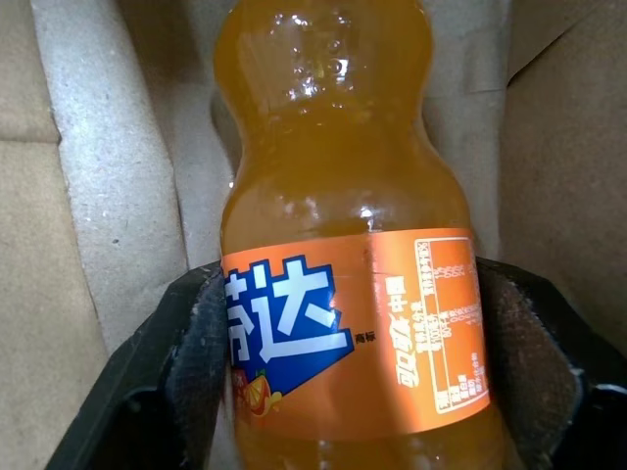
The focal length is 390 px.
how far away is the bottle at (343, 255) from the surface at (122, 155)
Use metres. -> 0.069 m.
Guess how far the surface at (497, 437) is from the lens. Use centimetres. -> 7.6 cm.
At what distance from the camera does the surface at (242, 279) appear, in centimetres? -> 7.8 cm.
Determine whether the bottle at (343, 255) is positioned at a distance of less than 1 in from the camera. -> Nope.
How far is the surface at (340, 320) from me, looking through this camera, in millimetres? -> 70 mm.
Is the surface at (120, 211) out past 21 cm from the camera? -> Nope.
